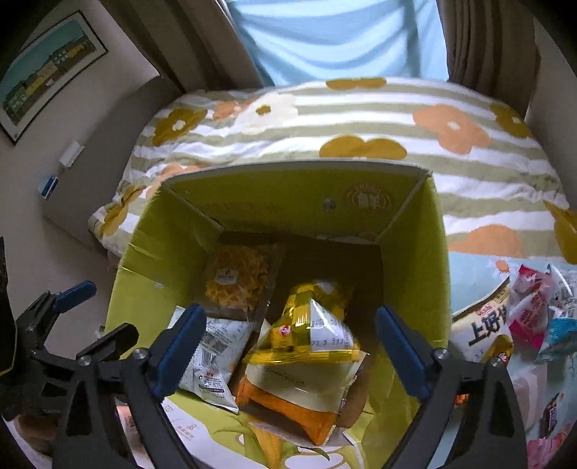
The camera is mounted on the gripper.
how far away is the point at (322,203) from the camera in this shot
Estimated at 21.5 centimeters.
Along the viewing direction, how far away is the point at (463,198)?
Depth: 42.8 centimeters.
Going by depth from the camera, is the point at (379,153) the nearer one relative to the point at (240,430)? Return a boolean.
false
